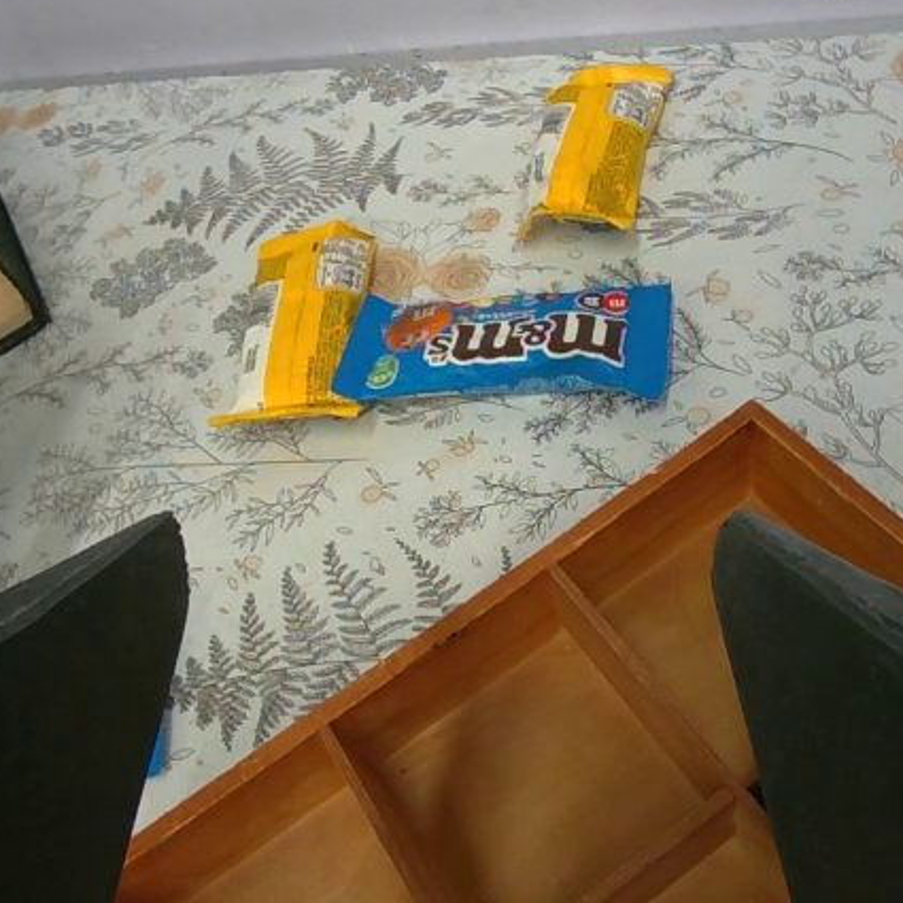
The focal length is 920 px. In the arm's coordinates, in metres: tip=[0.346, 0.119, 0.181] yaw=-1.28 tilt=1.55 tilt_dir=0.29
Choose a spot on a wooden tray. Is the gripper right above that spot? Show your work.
Wooden tray: at (508, 782)
Spot straight below the gripper: (599, 818)
Gap right in the picture ≈ -0.028 m
Gap up in the picture ≈ 0.012 m
Picture right, in the arm's axes = (cos(yaw), sin(yaw)) = (cos(-1.28), sin(-1.28)) = (0.287, -0.958)
Picture up, in the arm's axes = (-sin(yaw), cos(yaw)) = (0.958, 0.287)
Move = gap right × picture right + gap up × picture up = -0.028 × (0.287, -0.958) + 0.012 × (0.958, 0.287) = (0.003, 0.030) m
New position = tip + move = (0.346, 0.119) + (0.003, 0.030) = (0.349, 0.149) m
Distance to move = √(0.003² + 0.030²) = 0.030 m
Lined up (within 0.02 m)? 0.030 ≥ 0.02, so no
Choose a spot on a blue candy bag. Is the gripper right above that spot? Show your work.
Blue candy bag: at (534, 341)
Spot straight below the gripper: (599, 818)
Gap right in the picture ≈ -0.004 m
Gap up in the picture ≈ 0.178 m
Picture right, in the arm's axes = (cos(yaw), sin(yaw)) = (cos(-1.28), sin(-1.28)) = (0.287, -0.958)
Picture up, in the arm's axes = (-sin(yaw), cos(yaw)) = (0.958, 0.287)
Move = gap right × picture right + gap up × picture up = -0.004 × (0.287, -0.958) + 0.178 × (0.958, 0.287) = (0.169, 0.055) m
New position = tip + move = (0.346, 0.119) + (0.169, 0.055) = (0.515, 0.174) m
Distance to move = √(0.169² + 0.055²) = 0.178 m
Lined up (within 0.02 m)? 0.178 ≥ 0.02, so no
